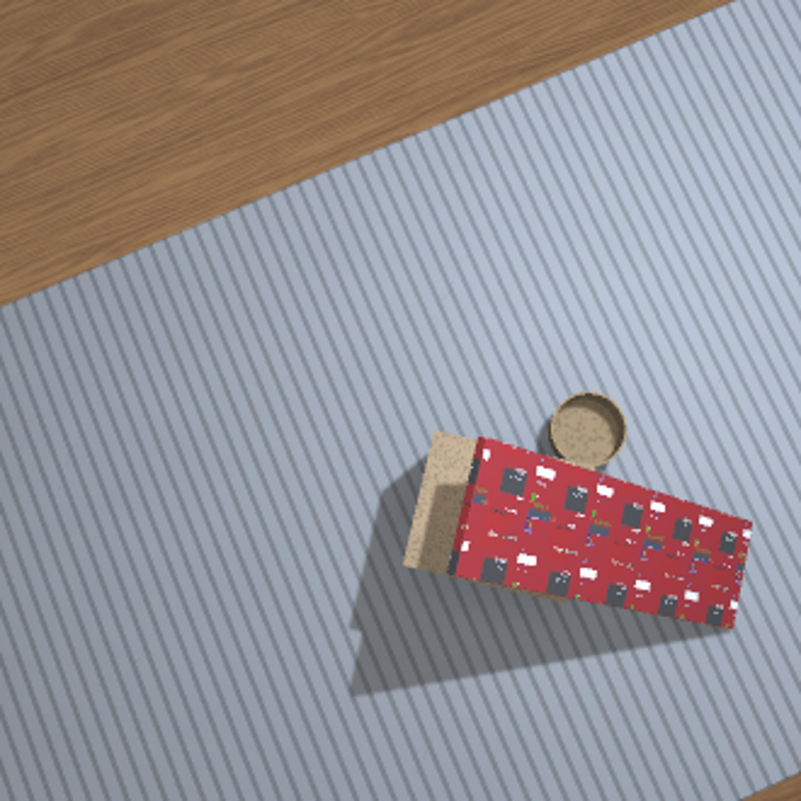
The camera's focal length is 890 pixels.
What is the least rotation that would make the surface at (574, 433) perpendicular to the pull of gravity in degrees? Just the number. 0
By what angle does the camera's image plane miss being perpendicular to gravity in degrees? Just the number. 9
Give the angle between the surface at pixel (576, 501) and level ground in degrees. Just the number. 38
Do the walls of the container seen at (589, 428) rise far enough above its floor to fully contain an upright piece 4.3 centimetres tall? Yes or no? no
